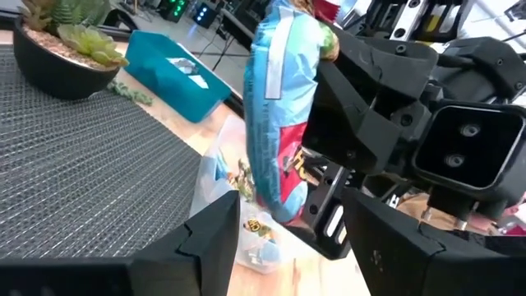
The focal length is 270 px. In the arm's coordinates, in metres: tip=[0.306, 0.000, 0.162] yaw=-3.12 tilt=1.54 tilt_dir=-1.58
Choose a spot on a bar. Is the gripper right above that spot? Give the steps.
Bar: at (279, 116)
Where the gripper would land: (289, 197)
Error right in the picture ~ -0.027 m
Error up in the picture ~ -0.008 m (measured parallel to the ground, though from here the point appears above the landing spot)
Picture right, in the arm's axes = (cos(yaw), sin(yaw)) = (cos(-3.12), sin(-3.12)) = (-1.000, -0.022)
Picture up, in the arm's axes = (-sin(yaw), cos(yaw)) = (0.022, -1.000)
Move = error right * picture right + error up * picture up = -0.027 * (-1.000, -0.022) + (-0.008) * (0.022, -1.000) = (0.027, 0.009) m
New position = tip + move = (0.306, 0.000) + (0.027, 0.009) = (0.333, 0.009) m
Length of the move = sqrt(0.027**2 + 0.009**2) = 0.028 m
Lined up (within 0.02 m)? 0.028 >= 0.02, so no
